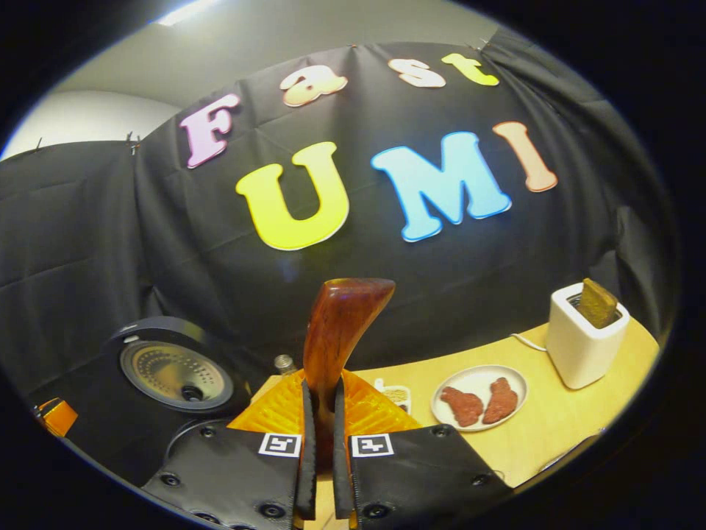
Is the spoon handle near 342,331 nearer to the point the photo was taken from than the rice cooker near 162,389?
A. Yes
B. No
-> A. Yes
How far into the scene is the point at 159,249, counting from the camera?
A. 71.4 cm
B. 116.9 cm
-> A. 71.4 cm
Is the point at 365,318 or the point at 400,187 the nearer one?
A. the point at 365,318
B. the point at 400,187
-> A. the point at 365,318
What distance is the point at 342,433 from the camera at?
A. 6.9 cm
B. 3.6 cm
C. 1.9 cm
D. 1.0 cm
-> A. 6.9 cm
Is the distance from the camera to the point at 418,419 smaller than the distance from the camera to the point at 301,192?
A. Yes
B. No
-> A. Yes
